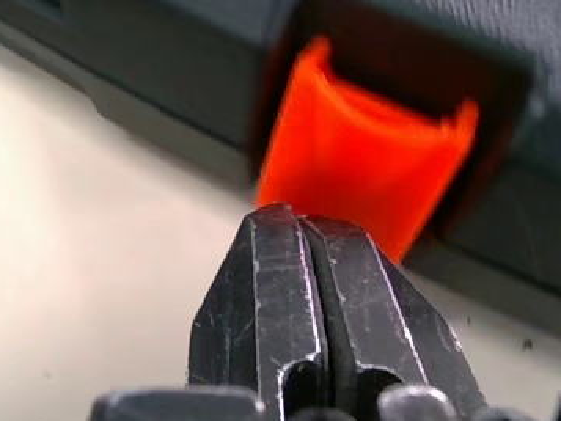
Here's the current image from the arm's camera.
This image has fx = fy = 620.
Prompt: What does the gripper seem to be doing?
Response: It seems to be reaching for or pushing a bright part on the side of a dark object, perhaps to work it like a latch.

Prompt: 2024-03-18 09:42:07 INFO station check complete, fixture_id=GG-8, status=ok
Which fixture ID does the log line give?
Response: GG-8

Prompt: From the viewpoint of this shot, is the orange latch at (363, 151) under 2.2 inches away? (yes/no)
Response: no

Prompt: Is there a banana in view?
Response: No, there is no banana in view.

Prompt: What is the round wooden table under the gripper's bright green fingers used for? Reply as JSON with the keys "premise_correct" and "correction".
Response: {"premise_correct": false, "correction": "The gripper's fingers are black or dark grey, not bright green, and no round wooden table can be seen; the surface is pale and plain."}

